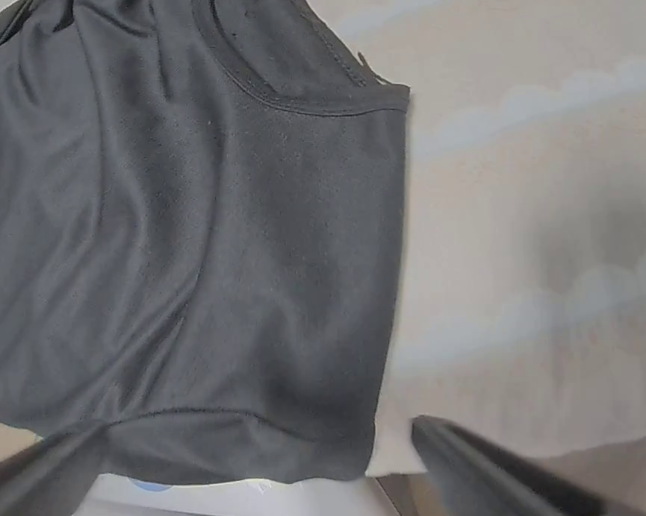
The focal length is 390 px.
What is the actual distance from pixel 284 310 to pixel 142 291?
72 millimetres

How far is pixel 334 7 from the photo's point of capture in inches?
6.99

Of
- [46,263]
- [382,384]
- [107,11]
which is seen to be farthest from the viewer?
[107,11]

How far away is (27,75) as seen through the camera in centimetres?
23.1

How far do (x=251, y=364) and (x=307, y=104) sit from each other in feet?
0.380

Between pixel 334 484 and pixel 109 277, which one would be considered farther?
pixel 109 277

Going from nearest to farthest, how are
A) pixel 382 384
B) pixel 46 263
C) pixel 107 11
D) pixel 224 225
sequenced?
pixel 382 384 < pixel 224 225 < pixel 46 263 < pixel 107 11

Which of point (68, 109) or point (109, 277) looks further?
point (68, 109)

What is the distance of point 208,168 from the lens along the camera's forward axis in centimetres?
17.3

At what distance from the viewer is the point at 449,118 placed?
0.152 meters

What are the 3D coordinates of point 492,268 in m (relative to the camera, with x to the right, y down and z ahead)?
(0.062, 0.004, 0.138)

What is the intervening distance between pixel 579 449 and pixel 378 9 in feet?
0.672

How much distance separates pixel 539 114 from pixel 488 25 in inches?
1.97

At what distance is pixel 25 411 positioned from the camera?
0.585 feet

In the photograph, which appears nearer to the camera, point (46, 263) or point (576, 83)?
point (576, 83)

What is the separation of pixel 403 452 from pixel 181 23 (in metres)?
0.249

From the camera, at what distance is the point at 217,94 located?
0.592 ft

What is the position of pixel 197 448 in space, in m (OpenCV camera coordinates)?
(-0.050, 0.081, 0.148)

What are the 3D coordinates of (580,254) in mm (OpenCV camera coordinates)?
(95, 0, 132)

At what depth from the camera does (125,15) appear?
0.211 meters

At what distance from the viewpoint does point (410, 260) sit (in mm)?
146

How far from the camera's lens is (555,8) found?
150mm

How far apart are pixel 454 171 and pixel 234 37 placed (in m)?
0.136
